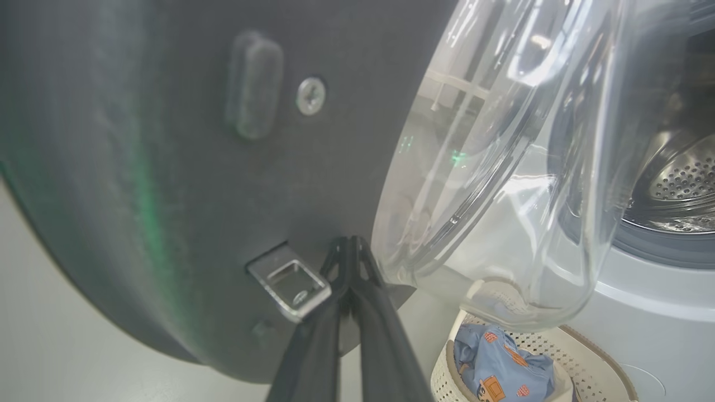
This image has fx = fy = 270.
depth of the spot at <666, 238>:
15 inches
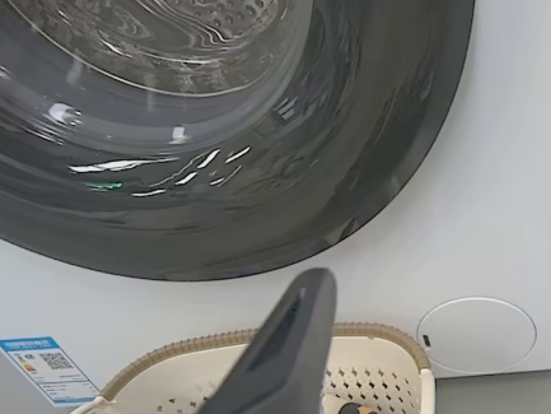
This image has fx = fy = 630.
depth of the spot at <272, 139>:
18 inches
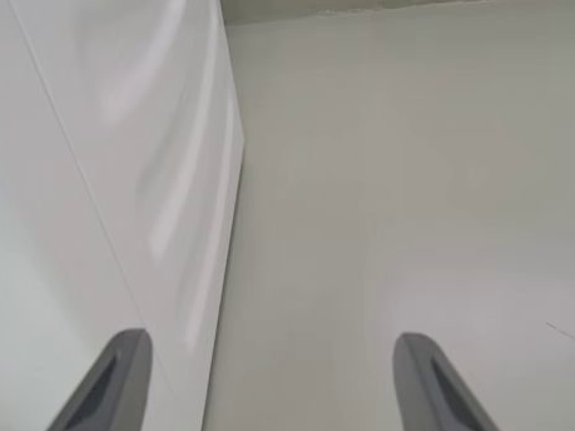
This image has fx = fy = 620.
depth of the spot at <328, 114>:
30 inches
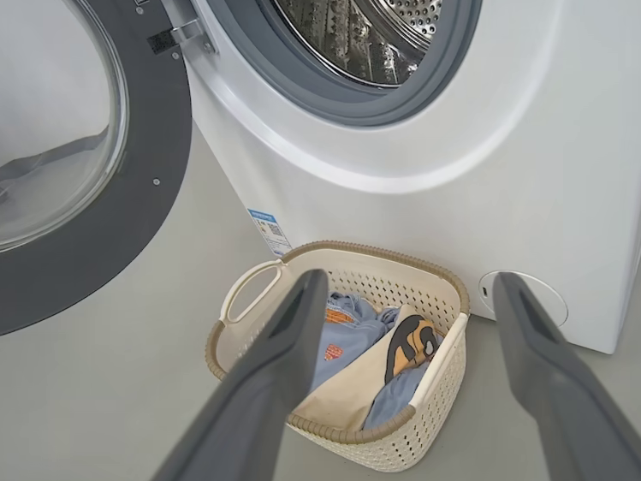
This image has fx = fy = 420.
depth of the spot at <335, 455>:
20 inches
